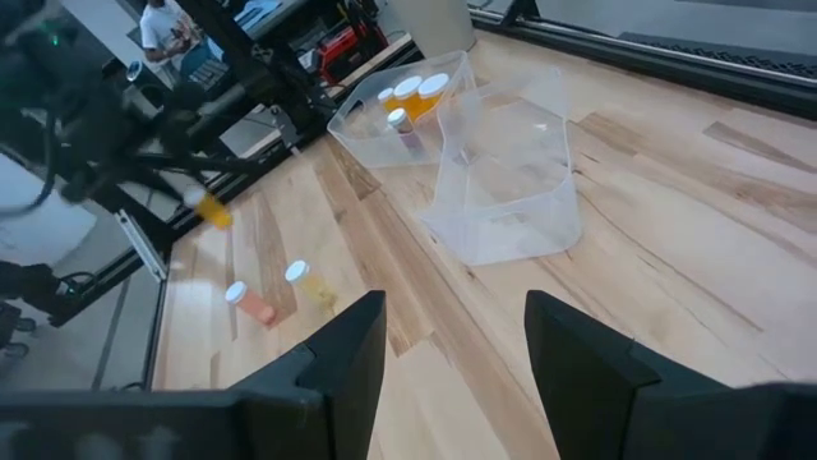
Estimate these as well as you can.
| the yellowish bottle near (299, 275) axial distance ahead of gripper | 30 centimetres |
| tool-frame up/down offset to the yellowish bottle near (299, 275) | down: 14 centimetres |
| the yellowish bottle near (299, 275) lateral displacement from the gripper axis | left: 13 centimetres |
